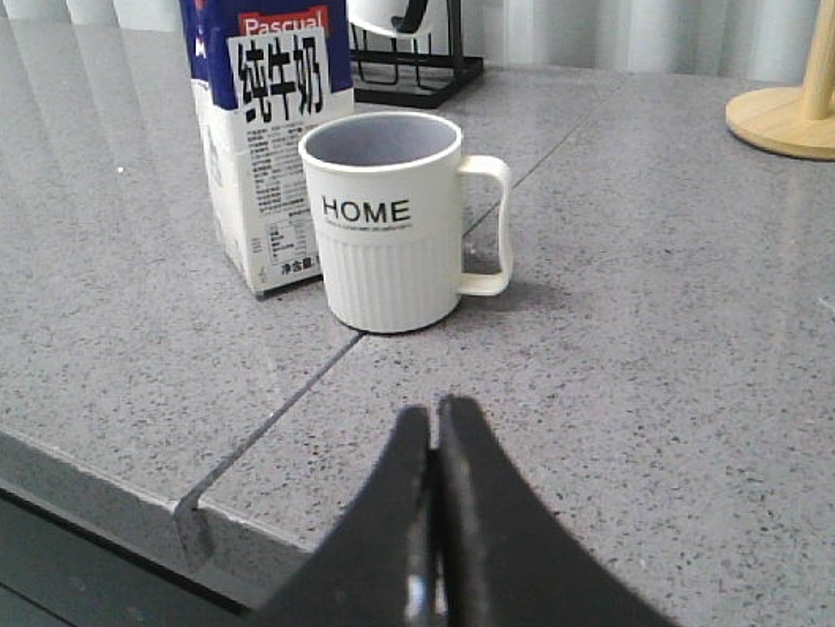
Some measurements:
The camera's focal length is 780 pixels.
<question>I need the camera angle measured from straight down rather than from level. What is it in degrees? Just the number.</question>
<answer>56</answer>
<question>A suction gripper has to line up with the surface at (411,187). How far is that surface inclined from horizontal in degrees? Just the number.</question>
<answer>88</answer>
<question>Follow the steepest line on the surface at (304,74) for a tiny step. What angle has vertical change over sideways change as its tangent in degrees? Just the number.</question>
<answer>90</answer>
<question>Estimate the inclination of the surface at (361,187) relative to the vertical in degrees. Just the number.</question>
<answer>1</answer>
